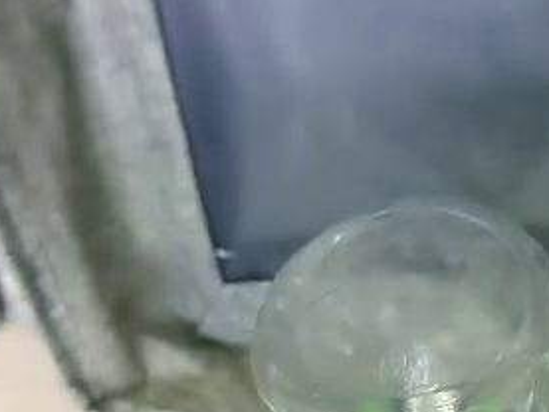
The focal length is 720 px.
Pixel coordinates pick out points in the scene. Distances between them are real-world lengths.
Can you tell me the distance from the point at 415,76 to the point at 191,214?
10.6 cm

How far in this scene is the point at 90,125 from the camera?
0.273 metres

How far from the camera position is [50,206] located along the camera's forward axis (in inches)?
9.95

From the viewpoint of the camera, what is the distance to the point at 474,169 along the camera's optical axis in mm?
243

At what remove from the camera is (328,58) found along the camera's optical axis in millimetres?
245

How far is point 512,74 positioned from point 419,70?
31mm

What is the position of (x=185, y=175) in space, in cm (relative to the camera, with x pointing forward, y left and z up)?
(28.3, 3.5, 1.2)

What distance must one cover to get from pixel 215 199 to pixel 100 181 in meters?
0.046

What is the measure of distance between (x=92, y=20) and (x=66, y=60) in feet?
0.057

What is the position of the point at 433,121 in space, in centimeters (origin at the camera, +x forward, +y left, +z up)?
(24.1, -5.3, 2.9)

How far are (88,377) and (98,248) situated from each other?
0.159ft

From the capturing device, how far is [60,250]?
0.842ft

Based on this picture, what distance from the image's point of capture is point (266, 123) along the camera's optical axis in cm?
26.3

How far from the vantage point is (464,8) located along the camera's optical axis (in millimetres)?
221

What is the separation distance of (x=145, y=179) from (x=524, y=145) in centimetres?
14.4

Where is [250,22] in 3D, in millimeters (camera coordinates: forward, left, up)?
(249, 10, 64)

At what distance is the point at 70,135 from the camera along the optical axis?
26.3 cm

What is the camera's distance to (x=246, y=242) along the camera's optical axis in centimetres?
28.8
